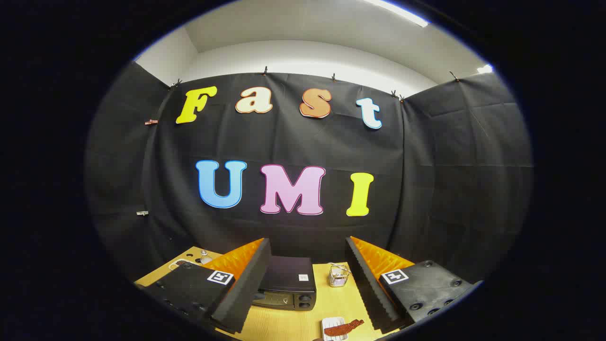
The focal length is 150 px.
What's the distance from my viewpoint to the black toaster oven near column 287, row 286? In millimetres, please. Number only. 335
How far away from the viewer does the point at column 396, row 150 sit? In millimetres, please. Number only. 948
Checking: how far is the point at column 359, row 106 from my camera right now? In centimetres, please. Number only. 92.0
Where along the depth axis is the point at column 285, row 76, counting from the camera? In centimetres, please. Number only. 84.0
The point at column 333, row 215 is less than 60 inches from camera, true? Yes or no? yes
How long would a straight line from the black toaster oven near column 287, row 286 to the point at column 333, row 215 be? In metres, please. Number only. 0.573
